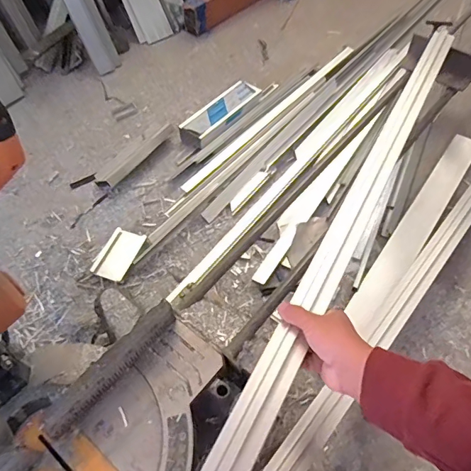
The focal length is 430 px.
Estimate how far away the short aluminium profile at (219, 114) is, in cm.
109.4
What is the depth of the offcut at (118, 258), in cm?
89.8
